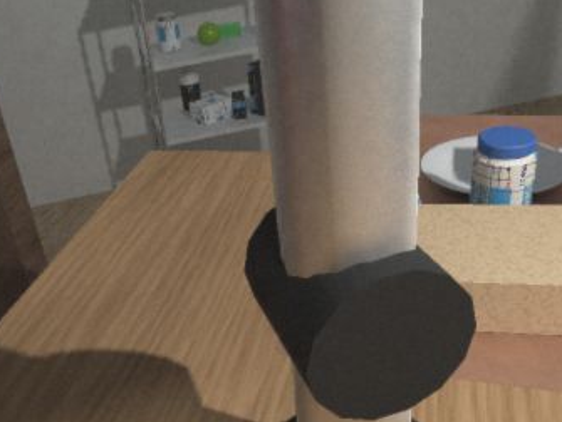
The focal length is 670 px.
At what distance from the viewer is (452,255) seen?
0.637 meters

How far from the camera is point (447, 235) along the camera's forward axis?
0.668 metres

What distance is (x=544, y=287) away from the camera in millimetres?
590

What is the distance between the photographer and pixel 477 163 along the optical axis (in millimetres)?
737

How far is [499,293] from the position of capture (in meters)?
0.600

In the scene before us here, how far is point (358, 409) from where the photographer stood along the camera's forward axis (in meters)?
0.359

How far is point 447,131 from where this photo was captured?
3.357 ft

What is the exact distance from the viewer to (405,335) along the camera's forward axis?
34.6 centimetres

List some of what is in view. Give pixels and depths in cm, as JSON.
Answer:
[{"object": "box", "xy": [535, 267], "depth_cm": 61.1}, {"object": "jar", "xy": [504, 166], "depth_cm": 71.6}]
